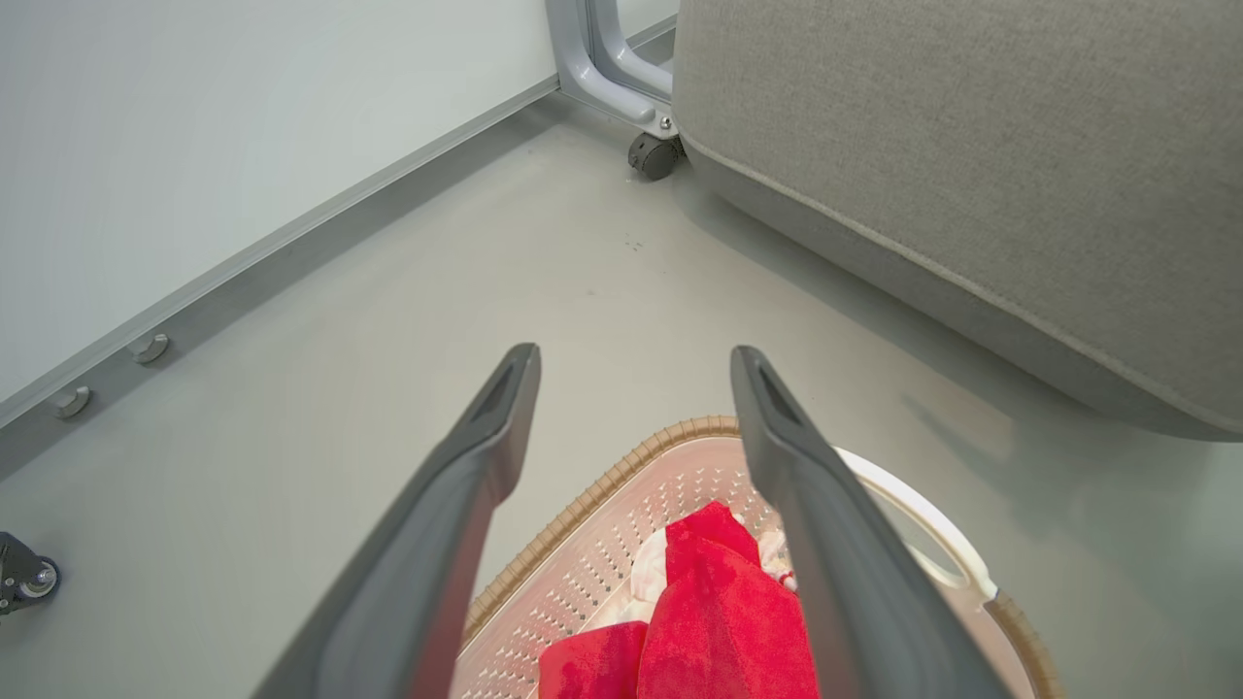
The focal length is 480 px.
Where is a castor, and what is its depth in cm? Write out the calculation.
Pixel: (652, 153)
Edge pixels: (628, 154), (676, 161)
Size in pixels = √((676 - 628)² + (161 - 154)²) = 49 px
Real size ≈ 6.0 cm
Distance from the camera = focal length × real size / size in pixels = 480 × 6.0 / 49 = 58.8 cm
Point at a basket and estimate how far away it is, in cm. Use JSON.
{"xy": [584, 514], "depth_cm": 24.4}
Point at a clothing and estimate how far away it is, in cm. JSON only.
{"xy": [719, 613], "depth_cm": 25.3}
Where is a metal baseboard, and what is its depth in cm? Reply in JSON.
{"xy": [242, 262], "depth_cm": 46.1}
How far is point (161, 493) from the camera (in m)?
0.391
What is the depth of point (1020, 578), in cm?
32.5
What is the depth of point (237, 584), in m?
0.349
